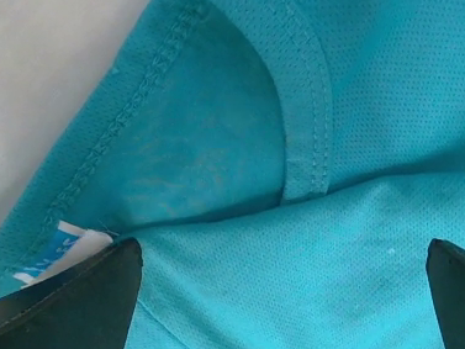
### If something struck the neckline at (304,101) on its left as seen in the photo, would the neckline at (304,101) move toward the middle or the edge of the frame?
the edge

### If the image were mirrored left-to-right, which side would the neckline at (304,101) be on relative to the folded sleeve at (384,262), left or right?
right

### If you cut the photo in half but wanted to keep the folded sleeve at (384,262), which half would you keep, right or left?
right

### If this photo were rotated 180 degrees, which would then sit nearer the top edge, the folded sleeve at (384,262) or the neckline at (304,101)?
the folded sleeve

